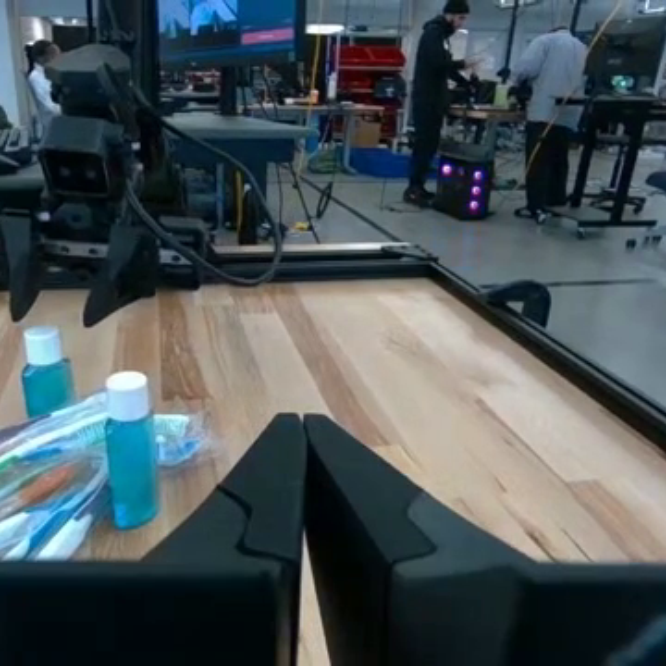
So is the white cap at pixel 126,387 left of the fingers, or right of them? Left.
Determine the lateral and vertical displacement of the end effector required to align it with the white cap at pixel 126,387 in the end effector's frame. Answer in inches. Left by 3.0 in, then down by 3.3 in.
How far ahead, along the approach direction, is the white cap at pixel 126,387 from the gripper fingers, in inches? Roughly 7.8 in.
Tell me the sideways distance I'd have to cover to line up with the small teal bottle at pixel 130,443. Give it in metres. Left by 0.075 m.
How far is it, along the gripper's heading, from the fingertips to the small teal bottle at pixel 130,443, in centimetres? Roughly 19.6 cm.
